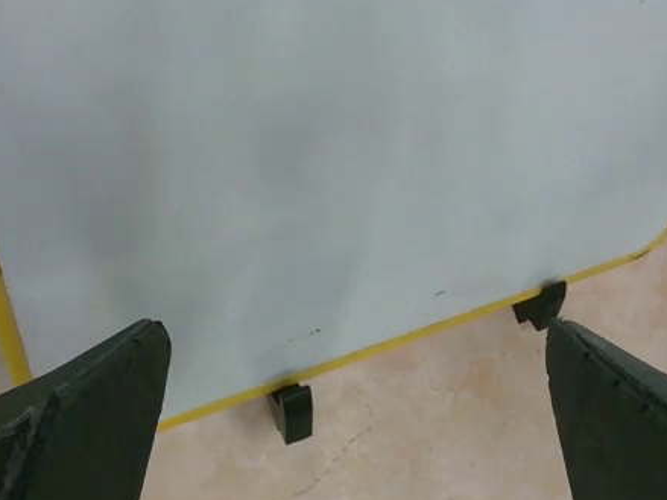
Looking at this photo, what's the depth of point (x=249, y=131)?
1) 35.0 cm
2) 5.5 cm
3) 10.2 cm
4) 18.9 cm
4)
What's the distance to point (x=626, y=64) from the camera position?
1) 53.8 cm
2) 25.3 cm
2)
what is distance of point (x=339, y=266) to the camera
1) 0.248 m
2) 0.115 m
1)
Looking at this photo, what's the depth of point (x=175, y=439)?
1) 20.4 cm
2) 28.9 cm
2)
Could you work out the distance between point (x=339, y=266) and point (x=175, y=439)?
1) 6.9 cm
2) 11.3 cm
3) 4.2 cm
2)
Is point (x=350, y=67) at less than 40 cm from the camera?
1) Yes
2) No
1)
